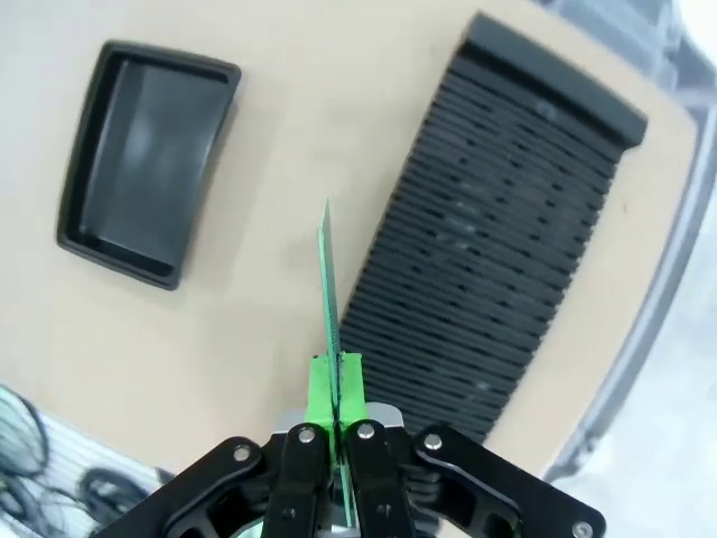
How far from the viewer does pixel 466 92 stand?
29.0cm

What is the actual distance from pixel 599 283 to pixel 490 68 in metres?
0.232

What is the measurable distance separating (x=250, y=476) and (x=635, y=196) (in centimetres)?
41.4

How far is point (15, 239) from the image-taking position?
12.73 inches

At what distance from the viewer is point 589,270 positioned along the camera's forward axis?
35.4 centimetres

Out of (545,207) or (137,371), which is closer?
(545,207)

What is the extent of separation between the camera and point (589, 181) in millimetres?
311

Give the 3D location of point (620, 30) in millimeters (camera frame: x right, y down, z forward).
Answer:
(943, -891, 1053)

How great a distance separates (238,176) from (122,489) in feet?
2.013

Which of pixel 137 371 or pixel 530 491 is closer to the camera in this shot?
pixel 530 491

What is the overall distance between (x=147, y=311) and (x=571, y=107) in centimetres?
41.8

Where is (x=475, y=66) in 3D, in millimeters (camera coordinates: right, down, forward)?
(91, -166, 282)

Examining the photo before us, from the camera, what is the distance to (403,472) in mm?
95

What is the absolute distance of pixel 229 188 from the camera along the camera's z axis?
32.4 centimetres

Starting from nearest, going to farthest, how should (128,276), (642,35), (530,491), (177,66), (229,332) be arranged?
1. (530,491)
2. (177,66)
3. (128,276)
4. (229,332)
5. (642,35)

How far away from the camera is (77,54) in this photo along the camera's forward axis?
281mm

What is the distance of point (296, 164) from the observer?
32.2 cm

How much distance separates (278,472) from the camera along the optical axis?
94mm

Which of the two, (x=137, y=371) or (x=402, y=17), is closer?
(x=402, y=17)

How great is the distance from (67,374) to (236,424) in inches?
8.23

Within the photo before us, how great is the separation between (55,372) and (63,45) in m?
0.356

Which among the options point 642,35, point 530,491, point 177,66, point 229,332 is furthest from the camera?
point 642,35

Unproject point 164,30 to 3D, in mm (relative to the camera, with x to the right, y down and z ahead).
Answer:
(-174, -219, 284)
